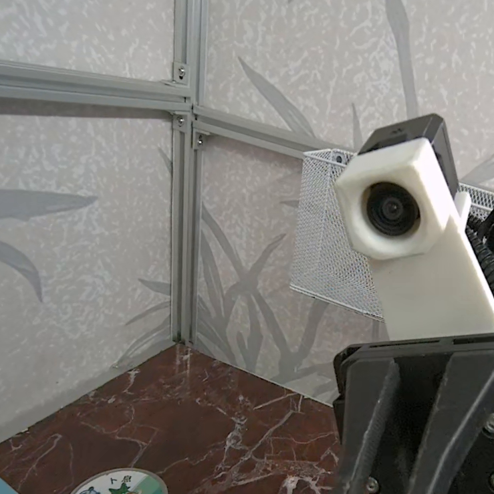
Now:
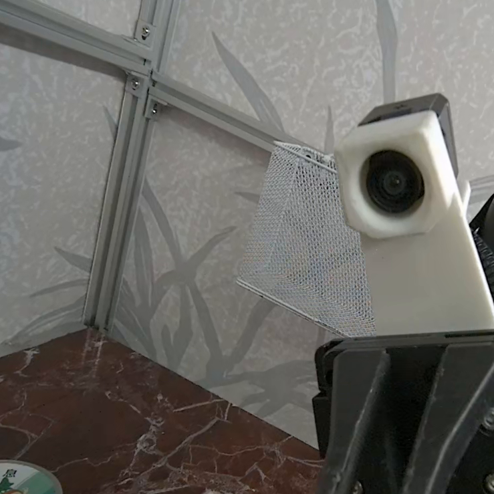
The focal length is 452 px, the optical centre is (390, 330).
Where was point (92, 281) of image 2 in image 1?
[173, 302]
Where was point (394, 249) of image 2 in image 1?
moved
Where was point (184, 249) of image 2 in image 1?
[244, 261]
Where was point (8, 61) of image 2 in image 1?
[76, 130]
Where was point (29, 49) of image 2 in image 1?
[90, 115]
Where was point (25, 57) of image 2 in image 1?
[88, 123]
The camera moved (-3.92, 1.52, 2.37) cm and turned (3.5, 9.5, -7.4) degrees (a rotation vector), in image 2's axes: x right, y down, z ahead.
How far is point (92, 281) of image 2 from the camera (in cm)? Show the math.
Same point in image 1: (173, 302)
Lens distortion: small
Without the rotation = (173, 302) rotated by (-3.5, -9.5, 7.4) degrees = (78, 293)
Shift in x = 78 − 92 = -14 px
Pixels from centre = 78 − 390 = -312 px
Depth = (focal length × move right − pixels from centre × move ahead) / shift = (452 × (-3.92) − (-312) × 2.37) / (-14) = (-1771.84 − (-739.44)) / (-14) = -1032.4 / (-14) = 73.7 cm
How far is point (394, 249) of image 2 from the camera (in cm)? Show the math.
Same point in image 1: it moved, so can't triangulate
Depth ≈ 16.3 cm
